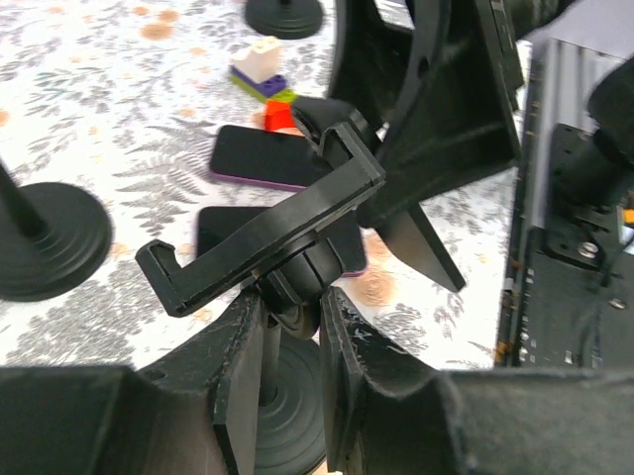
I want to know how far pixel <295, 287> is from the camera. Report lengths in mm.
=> Roughly 131mm.
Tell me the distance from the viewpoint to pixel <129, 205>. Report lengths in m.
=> Roughly 0.382m.
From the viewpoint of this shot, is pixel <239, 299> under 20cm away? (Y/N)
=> Y.
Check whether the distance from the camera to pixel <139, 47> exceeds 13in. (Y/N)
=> Y.
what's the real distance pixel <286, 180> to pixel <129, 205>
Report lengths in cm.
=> Roughly 14.7cm.
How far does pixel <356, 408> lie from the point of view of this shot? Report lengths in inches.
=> Roughly 2.7in.
